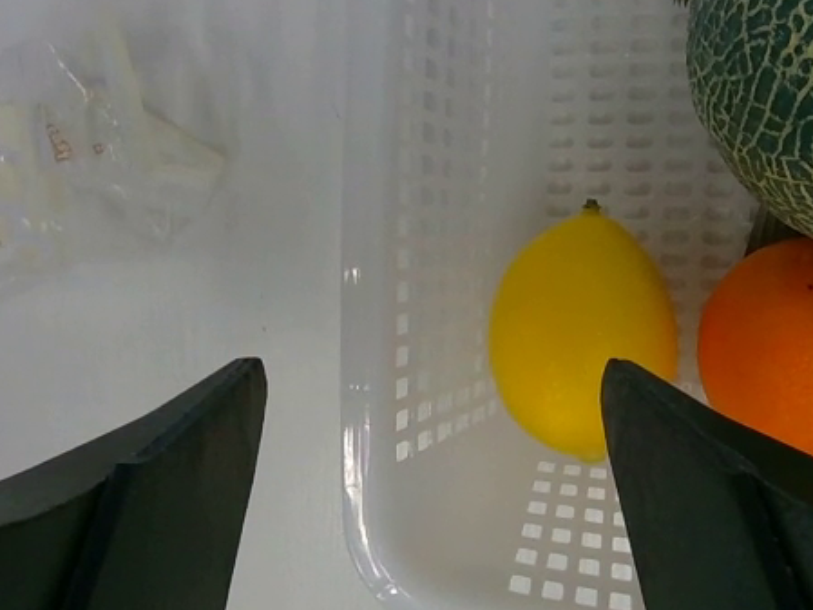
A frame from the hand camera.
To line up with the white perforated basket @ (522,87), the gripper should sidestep right.
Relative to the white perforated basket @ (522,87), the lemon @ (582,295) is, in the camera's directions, 1.3 cm right, 8.6 cm down and 5.7 cm back.
